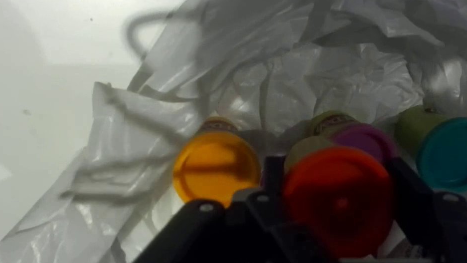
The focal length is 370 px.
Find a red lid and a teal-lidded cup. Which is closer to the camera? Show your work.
Red lid: pixel (338, 182), depth ≈ 15.8 cm
Teal-lidded cup: pixel (451, 144), depth ≈ 23.2 cm
Depths: 15.8 < 23.2
Answer: red lid
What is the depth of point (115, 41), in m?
0.229
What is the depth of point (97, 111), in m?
0.177
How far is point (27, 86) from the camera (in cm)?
23.2
